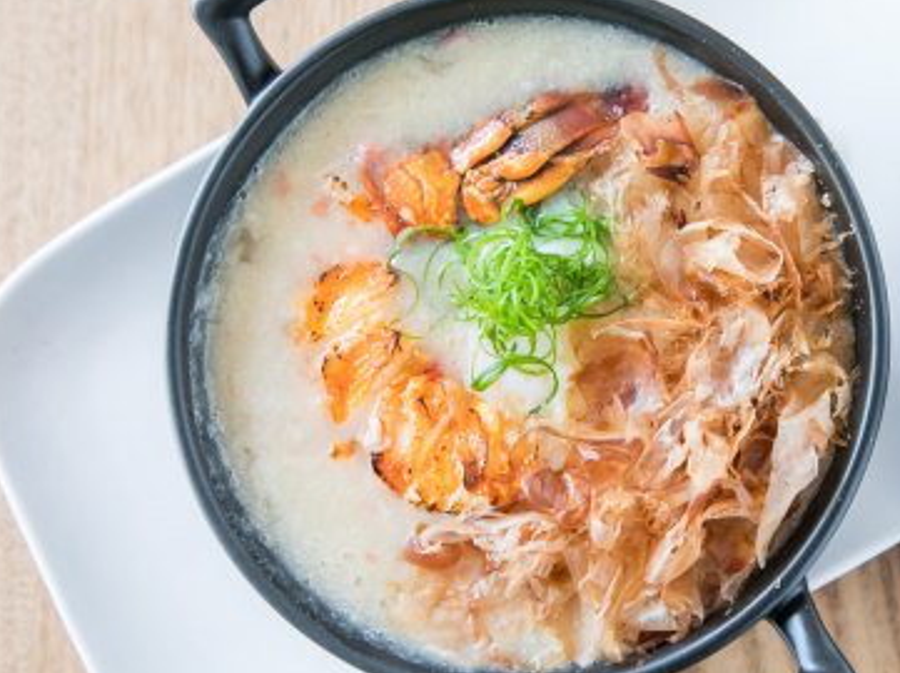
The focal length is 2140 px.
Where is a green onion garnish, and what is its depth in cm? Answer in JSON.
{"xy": [532, 285], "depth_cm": 46.5}
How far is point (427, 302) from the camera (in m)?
0.48
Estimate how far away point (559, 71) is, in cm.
48.4
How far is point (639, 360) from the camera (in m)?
0.47
